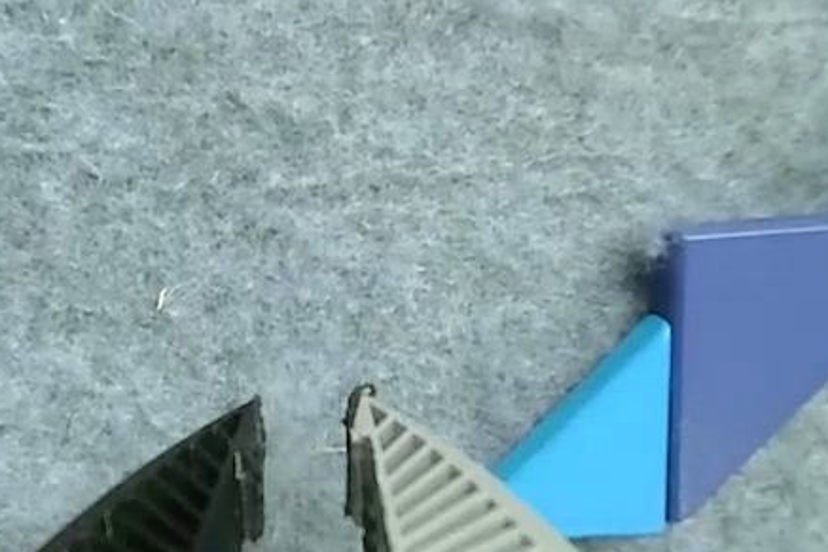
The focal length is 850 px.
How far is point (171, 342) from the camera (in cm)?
13.8
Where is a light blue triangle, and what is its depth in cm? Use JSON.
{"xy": [594, 458], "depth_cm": 13.2}
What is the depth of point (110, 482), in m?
0.14
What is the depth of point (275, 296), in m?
0.14
